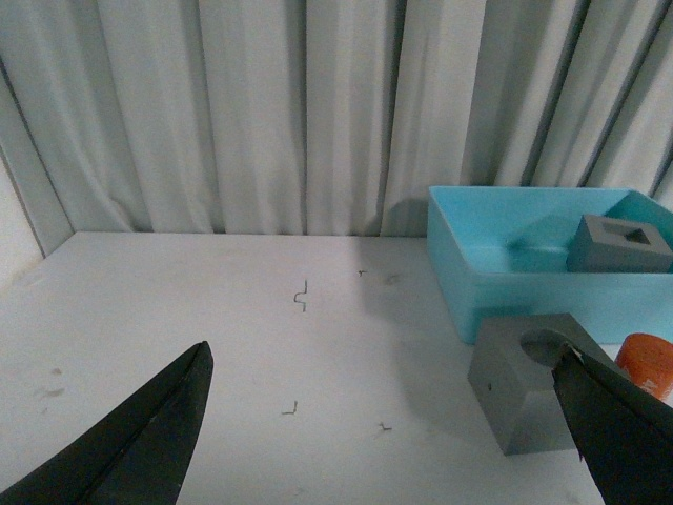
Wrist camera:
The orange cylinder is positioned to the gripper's right.
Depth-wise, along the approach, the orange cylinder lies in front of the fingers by 18.9 centimetres.
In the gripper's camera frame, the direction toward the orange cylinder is down.
